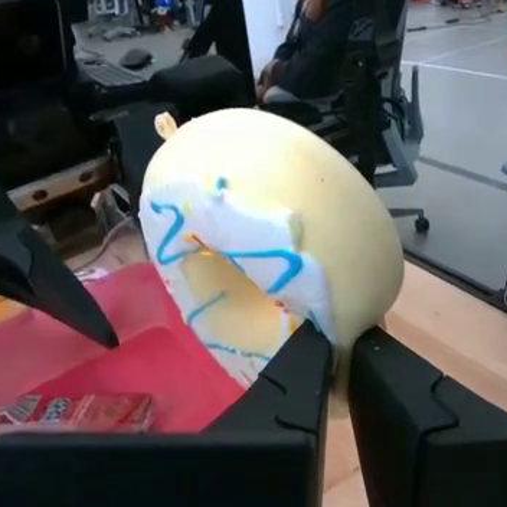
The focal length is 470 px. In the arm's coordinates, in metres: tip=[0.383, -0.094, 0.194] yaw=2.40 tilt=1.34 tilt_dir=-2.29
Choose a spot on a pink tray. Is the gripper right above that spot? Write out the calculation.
Pink tray: at (26, 356)
Going straight down, the gripper lands at: (338, 333)
Offset right in the picture ≈ -0.250 m
Offset up in the picture ≈ 0.189 m, ignoring height (the point only appears below the landing spot because of the viewpoint)
Picture right, in the arm's axes = (cos(yaw), sin(yaw)) = (cos(2.40), sin(2.40)) = (-0.737, 0.675)
Picture up, in the arm's axes = (-sin(yaw), cos(yaw)) = (-0.675, -0.737)
Move = offset right · picture right + offset up · picture up = -0.250 · (-0.737, 0.675) + 0.189 · (-0.675, -0.737) = (0.057, -0.308) m
New position = tip + move = (0.383, -0.094) + (0.057, -0.308) = (0.440, -0.402) m
Length of the move = √(0.057² + (-0.308)²) = 0.313 m
Lined up (within 0.02 m)? 0.313 ≥ 0.02, so no
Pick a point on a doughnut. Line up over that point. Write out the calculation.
Doughnut: at (270, 231)
Going straight down, the gripper lands at: (338, 333)
Offset right in the picture ≈ -0.011 m
Offset up in the picture ≈ -0.004 m
Picture right, in the arm's axes = (cos(yaw), sin(yaw)) = (cos(2.40), sin(2.40)) = (-0.737, 0.675)
Picture up, in the arm's axes = (-sin(yaw), cos(yaw)) = (-0.675, -0.737)
Move = offset right · picture right + offset up · picture up = -0.011 · (-0.737, 0.675) + (-0.004) · (-0.675, -0.737) = (0.011, -0.004) m
New position = tip + move = (0.383, -0.094) + (0.011, -0.004) = (0.394, -0.098) m
Length of the move = √(0.011² + (-0.004)²) = 0.012 m
Lined up before the move (within 0.02 m)? 0.012 < 0.02, so yes
